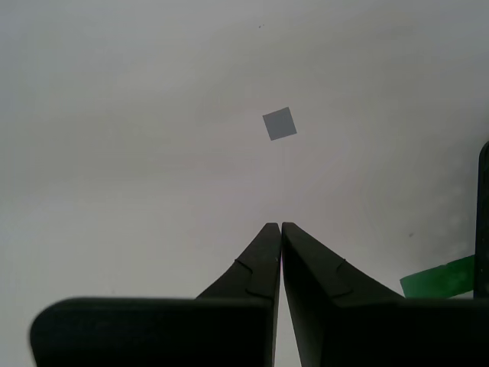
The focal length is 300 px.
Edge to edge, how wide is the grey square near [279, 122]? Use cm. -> 2.3 centimeters.
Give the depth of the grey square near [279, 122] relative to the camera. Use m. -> 0.252 meters.
